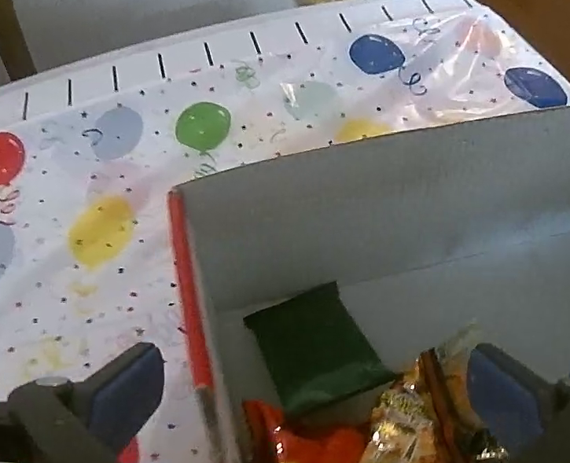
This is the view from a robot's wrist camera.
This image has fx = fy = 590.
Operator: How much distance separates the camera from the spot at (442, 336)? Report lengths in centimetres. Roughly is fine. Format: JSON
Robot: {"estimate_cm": 30}
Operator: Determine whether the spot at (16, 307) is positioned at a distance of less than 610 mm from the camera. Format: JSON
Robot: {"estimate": true}
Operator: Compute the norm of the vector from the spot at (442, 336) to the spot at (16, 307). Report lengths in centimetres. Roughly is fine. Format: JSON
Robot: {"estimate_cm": 24}
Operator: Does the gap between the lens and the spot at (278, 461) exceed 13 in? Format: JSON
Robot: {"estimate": false}
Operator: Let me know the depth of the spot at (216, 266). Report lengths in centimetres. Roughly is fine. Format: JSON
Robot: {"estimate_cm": 28}
